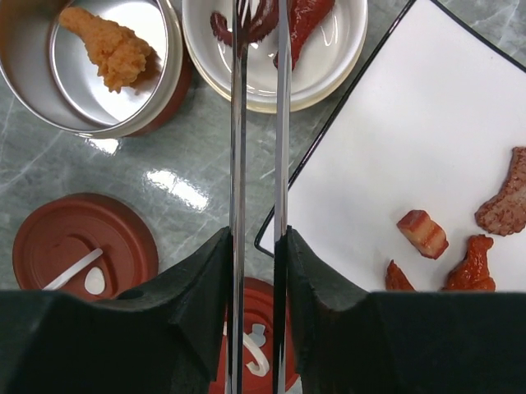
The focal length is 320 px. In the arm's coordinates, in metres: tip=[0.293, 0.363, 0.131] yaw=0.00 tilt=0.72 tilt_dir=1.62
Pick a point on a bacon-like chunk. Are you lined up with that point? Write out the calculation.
Bacon-like chunk: at (426, 235)
Spot straight below the gripper: (270, 195)
Offset right in the image ~ 0.118 m
Offset up in the image ~ -0.025 m
Image right, in the arm's axes = (cos(yaw), sin(yaw)) = (cos(0.00), sin(0.00)) = (1.000, 0.000)
Image up, in the arm's axes = (-sin(yaw), cos(yaw)) = (0.000, 1.000)
Move = offset right * image right + offset up * image up = 0.118 * (1.000, 0.000) + (-0.025) * (0.000, 1.000) = (0.118, -0.025) m
New position = tip + move = (0.293, 0.363) + (0.118, -0.025) = (0.411, 0.338) m
Length of the move = sqrt(0.118**2 + (-0.025)**2) = 0.121 m
Lined up (within 0.02 m)? 0.121 >= 0.02, so no
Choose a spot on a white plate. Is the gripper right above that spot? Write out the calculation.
White plate: at (426, 129)
Spot straight below the gripper: (270, 195)
Offset right in the image ~ 0.117 m
Offset up in the image ~ 0.053 m
Image right, in the arm's axes = (cos(yaw), sin(yaw)) = (cos(0.00), sin(0.00)) = (1.000, 0.000)
Image up, in the arm's axes = (-sin(yaw), cos(yaw)) = (0.000, 1.000)
Move = offset right * image right + offset up * image up = 0.117 * (1.000, 0.000) + 0.053 * (0.000, 1.000) = (0.117, 0.053) m
New position = tip + move = (0.293, 0.363) + (0.117, 0.053) = (0.410, 0.416) m
Length of the move = sqrt(0.117**2 + 0.053**2) = 0.128 m
Lined up (within 0.02 m)? 0.128 >= 0.02, so no
